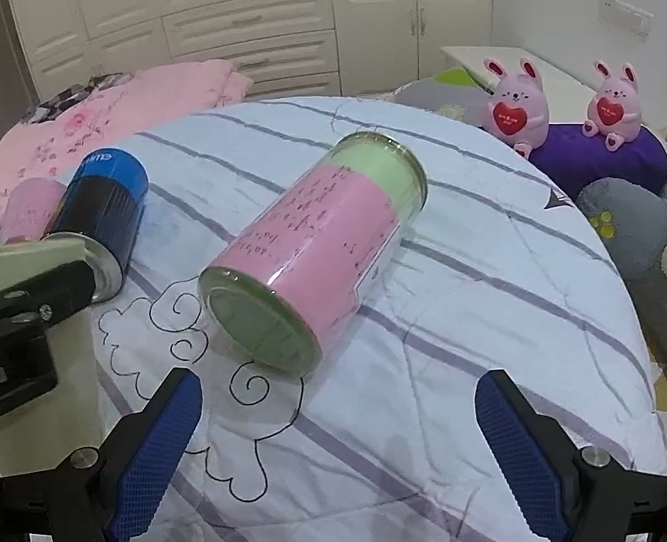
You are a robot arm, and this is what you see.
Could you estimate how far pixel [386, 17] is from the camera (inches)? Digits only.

66.0

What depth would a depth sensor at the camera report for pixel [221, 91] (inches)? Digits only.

47.3

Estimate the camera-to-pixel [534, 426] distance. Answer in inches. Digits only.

3.3

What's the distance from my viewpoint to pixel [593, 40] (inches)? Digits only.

40.0

